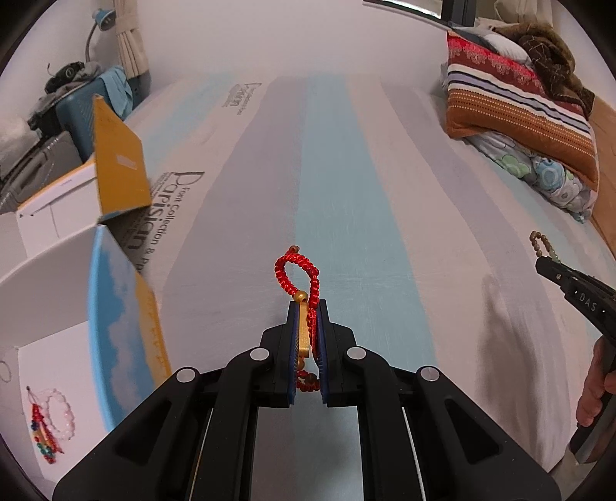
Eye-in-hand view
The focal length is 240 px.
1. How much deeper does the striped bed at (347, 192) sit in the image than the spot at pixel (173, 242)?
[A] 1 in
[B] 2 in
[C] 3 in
C
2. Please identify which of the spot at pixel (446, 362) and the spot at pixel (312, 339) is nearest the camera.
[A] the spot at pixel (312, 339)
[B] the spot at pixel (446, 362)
A
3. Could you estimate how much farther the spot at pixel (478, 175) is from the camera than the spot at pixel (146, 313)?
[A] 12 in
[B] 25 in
A
